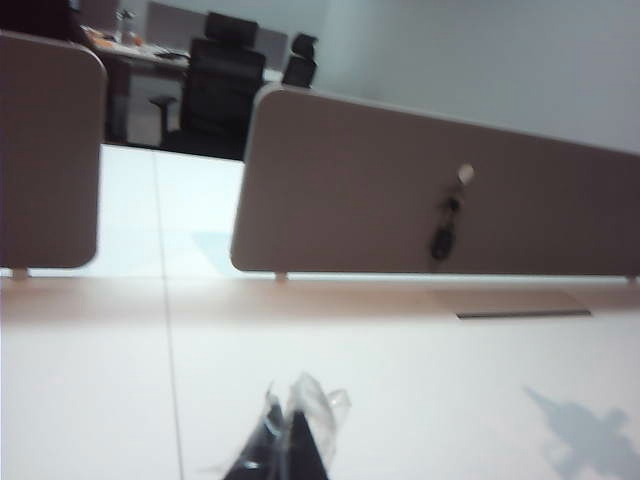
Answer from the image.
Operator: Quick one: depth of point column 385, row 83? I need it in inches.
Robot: 129.5 in
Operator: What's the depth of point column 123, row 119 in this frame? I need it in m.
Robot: 3.566 m
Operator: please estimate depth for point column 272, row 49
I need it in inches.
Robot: 163.0 in
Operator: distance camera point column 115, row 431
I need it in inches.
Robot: 18.9 in
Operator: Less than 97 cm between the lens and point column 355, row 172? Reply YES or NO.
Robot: YES
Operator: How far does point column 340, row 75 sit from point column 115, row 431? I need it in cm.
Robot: 391.6 cm
